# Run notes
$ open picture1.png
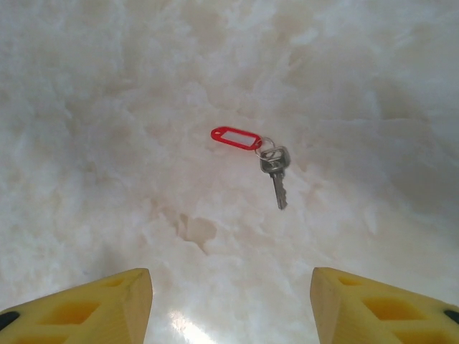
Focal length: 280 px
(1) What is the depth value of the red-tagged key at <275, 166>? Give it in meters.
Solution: 0.245 m
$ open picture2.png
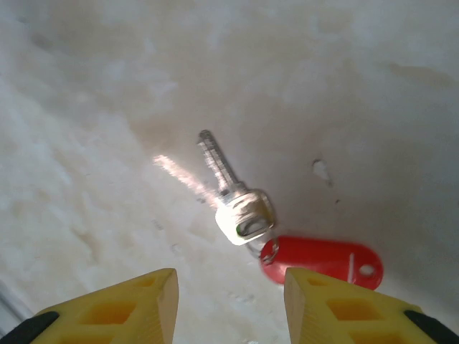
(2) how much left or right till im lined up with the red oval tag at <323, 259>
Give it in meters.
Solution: right by 0.037 m
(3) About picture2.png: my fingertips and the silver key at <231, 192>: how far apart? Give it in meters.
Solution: 0.045 m
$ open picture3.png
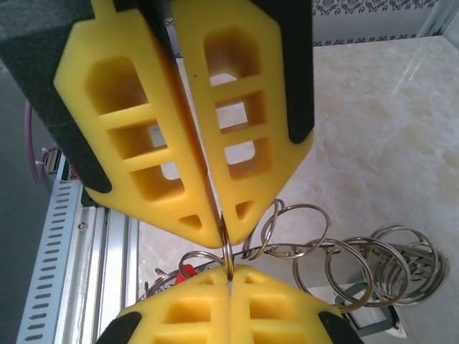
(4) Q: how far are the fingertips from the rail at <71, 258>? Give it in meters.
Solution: 0.343 m
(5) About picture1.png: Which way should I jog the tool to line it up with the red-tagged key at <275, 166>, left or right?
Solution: right
